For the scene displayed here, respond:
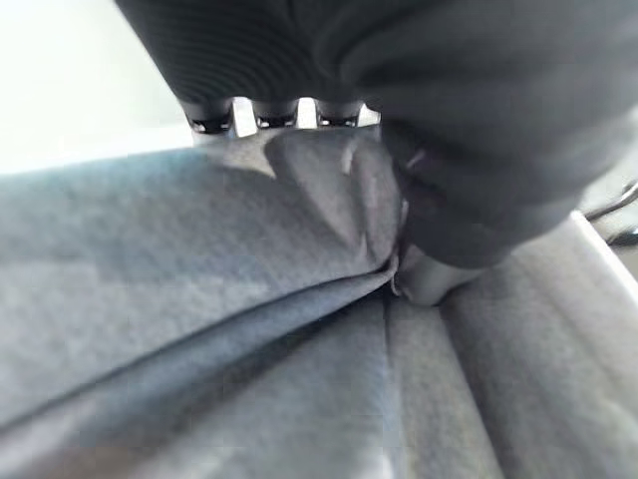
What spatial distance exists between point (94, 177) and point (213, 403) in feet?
0.196

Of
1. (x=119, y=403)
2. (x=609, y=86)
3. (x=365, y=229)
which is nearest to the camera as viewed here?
(x=609, y=86)

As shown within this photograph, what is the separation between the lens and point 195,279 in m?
0.076

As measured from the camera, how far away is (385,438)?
6.9 centimetres

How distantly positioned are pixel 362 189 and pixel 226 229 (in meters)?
0.042

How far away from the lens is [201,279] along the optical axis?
76 millimetres

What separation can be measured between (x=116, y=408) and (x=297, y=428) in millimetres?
39

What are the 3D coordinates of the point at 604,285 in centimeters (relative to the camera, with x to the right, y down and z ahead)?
(7.1, 0.7, 8.0)

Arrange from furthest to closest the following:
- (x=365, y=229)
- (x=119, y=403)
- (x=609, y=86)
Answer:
(x=365, y=229) → (x=119, y=403) → (x=609, y=86)

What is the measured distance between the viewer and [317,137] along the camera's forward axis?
0.099 m

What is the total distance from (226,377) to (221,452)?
1.7 cm

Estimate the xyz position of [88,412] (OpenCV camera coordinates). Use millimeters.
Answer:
(-49, 32, 65)

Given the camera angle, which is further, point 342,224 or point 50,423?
point 342,224

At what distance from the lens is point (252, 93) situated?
87 mm

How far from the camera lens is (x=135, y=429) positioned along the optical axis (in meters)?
0.066

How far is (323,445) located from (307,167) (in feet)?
0.238

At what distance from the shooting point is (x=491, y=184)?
5.9 cm

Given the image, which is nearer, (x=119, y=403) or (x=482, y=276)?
(x=119, y=403)

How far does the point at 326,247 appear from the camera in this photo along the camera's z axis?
9.0cm

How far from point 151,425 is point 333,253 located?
0.059 metres

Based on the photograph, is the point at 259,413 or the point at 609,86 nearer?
the point at 609,86

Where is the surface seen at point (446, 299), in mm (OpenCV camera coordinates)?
(37, 13, 97)

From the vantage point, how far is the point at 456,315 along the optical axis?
0.093 m
